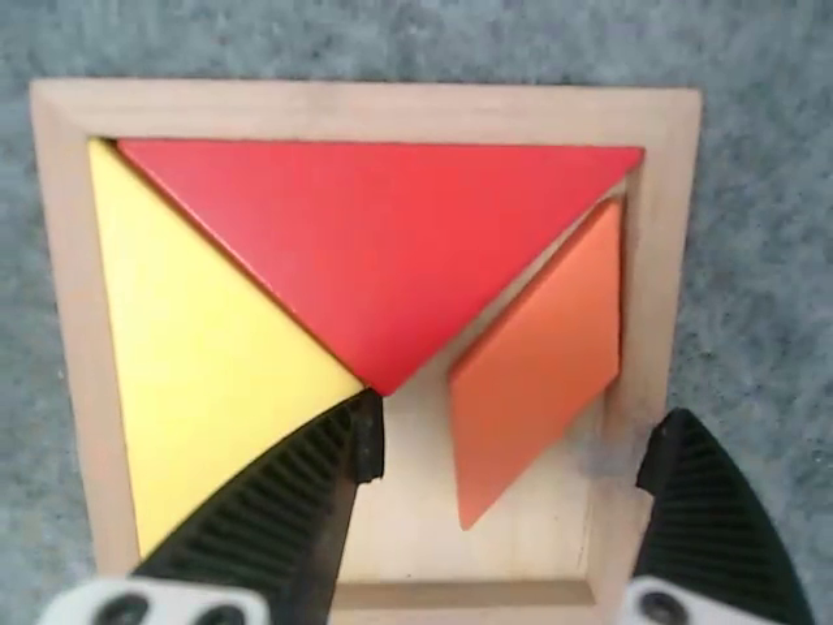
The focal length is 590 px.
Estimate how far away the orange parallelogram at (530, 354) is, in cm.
13.0
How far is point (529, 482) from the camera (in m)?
0.140
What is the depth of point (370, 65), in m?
0.116
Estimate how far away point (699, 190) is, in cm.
12.4
